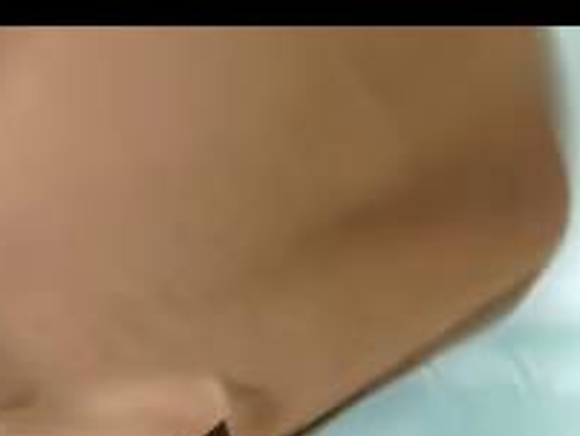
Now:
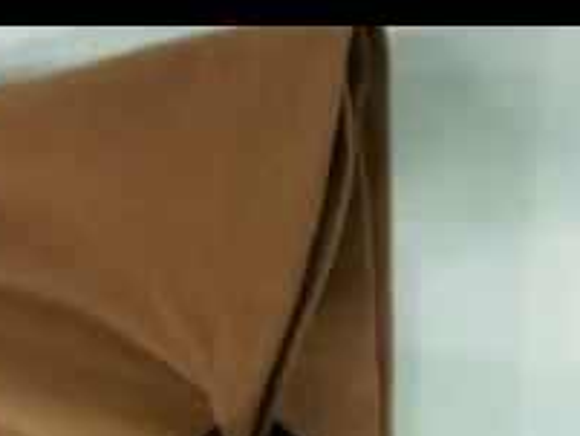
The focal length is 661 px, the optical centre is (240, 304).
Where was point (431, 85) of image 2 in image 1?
out of view
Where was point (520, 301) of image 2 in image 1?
out of view
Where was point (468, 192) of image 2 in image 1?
out of view
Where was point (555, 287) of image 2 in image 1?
out of view
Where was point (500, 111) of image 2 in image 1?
out of view
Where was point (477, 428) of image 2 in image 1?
out of view
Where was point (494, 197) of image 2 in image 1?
out of view
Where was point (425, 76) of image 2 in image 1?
out of view
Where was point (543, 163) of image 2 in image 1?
out of view
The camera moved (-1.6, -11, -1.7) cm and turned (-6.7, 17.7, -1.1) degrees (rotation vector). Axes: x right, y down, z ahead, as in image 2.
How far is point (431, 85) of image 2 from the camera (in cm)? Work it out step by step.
Match in image 1: out of view, so can't triangulate
Estimated depth ~ 18.1 cm
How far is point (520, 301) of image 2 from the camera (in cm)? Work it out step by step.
Match in image 1: out of view, so can't triangulate
Estimated depth ~ 19.0 cm
